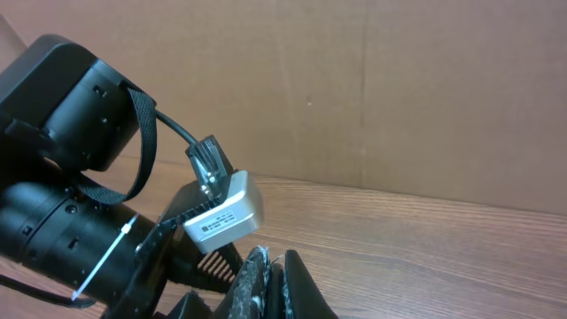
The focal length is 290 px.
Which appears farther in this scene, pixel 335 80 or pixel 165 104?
pixel 165 104

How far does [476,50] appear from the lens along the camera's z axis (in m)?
0.39

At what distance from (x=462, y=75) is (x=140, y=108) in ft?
1.45

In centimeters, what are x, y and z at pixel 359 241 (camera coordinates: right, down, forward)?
(15.4, 16.4, 56.3)

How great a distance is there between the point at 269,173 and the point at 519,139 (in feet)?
1.64

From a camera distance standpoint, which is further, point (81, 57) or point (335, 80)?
point (335, 80)

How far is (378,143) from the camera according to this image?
0.56m

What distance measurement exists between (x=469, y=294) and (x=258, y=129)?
487mm

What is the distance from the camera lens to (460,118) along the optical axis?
18.33 inches

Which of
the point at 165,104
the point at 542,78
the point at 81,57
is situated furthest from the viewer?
the point at 165,104

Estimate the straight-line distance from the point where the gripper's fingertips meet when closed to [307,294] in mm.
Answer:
31

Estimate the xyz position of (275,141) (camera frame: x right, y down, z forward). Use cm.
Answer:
(-1.3, -3.8, 64.5)

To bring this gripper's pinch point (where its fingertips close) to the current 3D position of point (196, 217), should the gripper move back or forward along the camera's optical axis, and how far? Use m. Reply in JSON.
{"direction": "forward", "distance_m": 0.065}

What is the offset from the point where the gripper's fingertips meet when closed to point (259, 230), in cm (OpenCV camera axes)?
(-4.7, 12.4, 53.3)

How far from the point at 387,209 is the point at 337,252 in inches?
5.62

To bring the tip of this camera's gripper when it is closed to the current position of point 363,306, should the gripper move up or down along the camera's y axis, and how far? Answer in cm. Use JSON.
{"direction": "down", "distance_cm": 21.3}

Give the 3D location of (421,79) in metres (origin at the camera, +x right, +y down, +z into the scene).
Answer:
(0.218, -0.122, 0.443)

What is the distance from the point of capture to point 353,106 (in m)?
0.52

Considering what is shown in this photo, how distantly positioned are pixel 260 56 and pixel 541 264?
0.59 metres

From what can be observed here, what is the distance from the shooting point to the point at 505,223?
531mm

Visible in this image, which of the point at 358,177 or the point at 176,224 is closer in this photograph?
the point at 176,224

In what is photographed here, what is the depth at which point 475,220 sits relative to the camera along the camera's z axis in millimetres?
548

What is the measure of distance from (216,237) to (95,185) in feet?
0.29

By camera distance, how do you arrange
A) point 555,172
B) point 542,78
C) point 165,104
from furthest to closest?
point 165,104 → point 555,172 → point 542,78

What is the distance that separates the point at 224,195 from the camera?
160 mm

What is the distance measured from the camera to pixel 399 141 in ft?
1.76

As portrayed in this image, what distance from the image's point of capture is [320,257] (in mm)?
556
